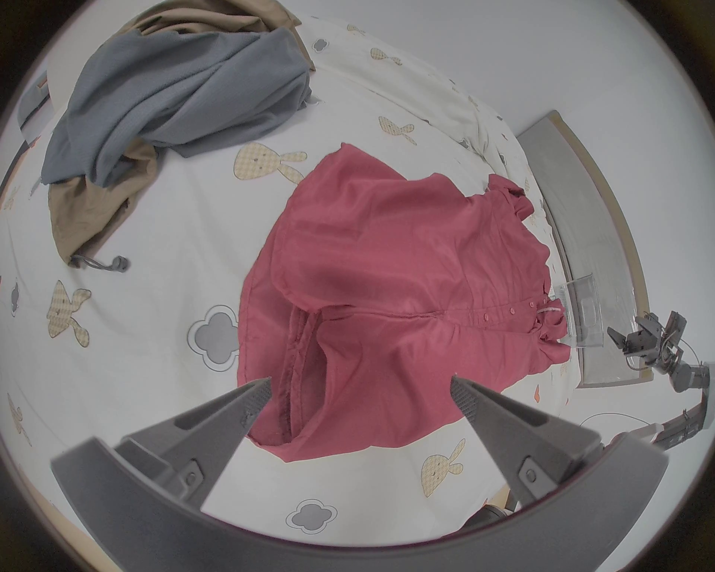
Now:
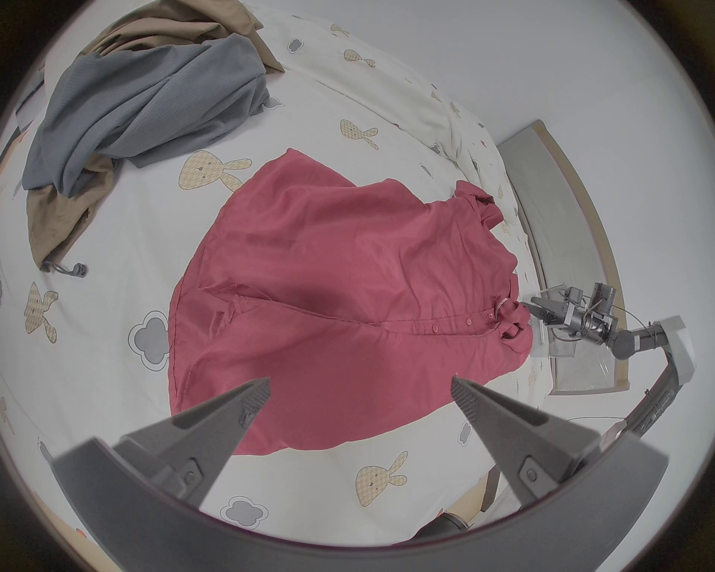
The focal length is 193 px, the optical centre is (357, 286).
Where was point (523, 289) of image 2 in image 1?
[553, 280]
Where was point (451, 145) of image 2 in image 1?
[478, 139]
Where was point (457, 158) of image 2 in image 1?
[484, 152]
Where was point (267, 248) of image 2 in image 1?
[339, 238]
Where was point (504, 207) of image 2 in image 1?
[532, 199]
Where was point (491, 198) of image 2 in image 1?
[522, 190]
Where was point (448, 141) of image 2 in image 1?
[476, 136]
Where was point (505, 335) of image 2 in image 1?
[544, 325]
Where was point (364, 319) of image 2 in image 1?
[430, 308]
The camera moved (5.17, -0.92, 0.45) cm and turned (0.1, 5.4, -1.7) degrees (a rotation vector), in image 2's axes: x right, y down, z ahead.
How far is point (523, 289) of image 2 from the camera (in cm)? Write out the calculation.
In image 1: (553, 280)
Lens distortion: too large to triangulate
Depth by eye ≈ 55.2 cm
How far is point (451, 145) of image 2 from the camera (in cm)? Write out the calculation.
In image 1: (478, 139)
Lens distortion: too large to triangulate
Depth by eye ≈ 42.8 cm
